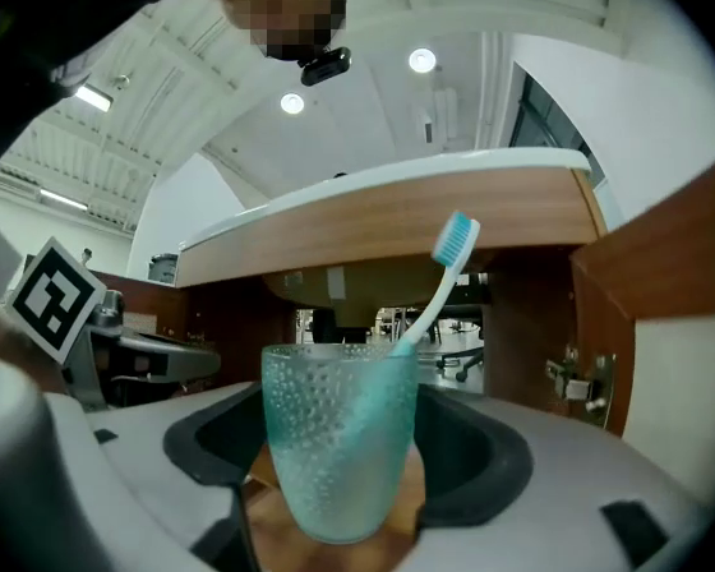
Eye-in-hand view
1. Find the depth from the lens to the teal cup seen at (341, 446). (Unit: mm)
Its depth is about 62 mm.
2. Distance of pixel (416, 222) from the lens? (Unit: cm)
Its depth is about 14.4 cm.
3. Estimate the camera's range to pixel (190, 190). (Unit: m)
I'd say 2.433 m.
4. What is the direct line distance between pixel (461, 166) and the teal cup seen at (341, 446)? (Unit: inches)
My estimate is 8.0 in.
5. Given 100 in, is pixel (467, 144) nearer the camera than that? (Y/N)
N
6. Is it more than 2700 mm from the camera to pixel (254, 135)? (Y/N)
Y
